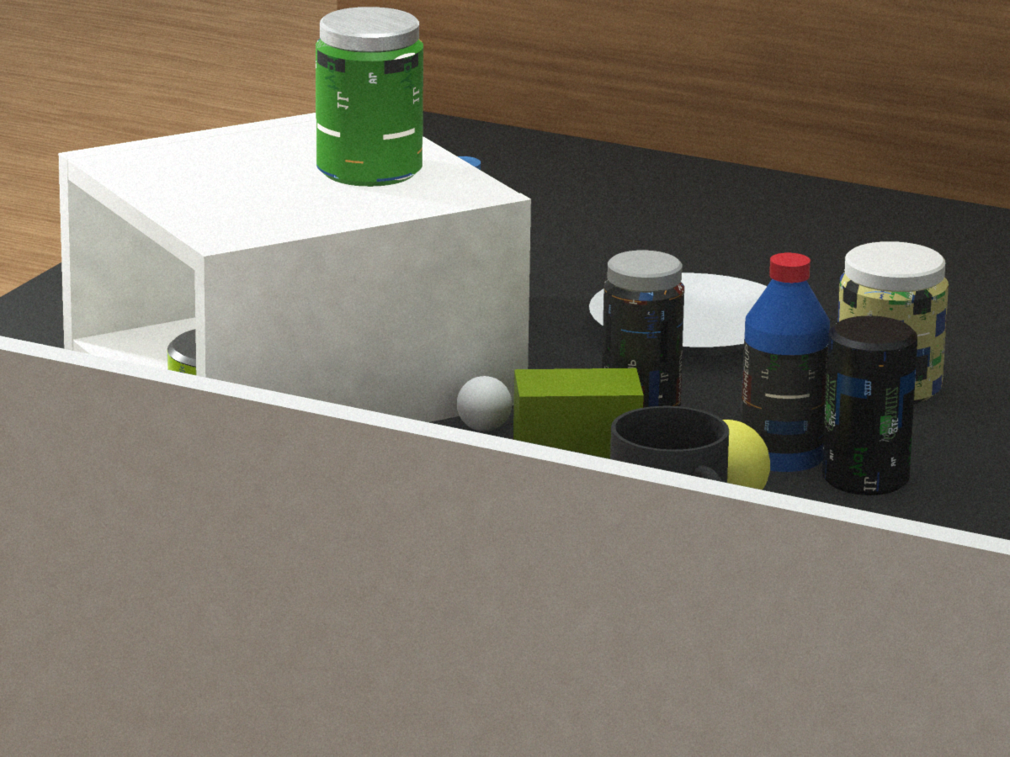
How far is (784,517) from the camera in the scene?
2.402m

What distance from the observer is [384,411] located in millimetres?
3056

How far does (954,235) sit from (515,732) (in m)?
1.093

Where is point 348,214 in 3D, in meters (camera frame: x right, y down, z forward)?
(-0.120, -0.125, 3.020)

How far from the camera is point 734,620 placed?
244.2 cm

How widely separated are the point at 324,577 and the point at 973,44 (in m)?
1.179

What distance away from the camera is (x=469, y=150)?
145.54 inches

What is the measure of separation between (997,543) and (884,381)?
1.883 ft

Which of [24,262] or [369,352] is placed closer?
[369,352]

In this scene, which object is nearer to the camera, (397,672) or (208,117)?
(397,672)

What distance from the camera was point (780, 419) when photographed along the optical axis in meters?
2.983

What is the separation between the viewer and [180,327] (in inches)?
126.65

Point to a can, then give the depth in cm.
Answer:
(869,404), 292.9 cm

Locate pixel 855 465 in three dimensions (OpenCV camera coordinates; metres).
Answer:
(0.262, 0.065, 2.949)

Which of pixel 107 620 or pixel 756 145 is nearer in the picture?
pixel 107 620

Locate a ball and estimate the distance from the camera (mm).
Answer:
(484, 404), 3039 mm

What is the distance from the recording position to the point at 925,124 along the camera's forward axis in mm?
3576

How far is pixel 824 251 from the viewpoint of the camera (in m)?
3.454

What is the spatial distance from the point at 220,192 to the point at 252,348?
0.153 meters
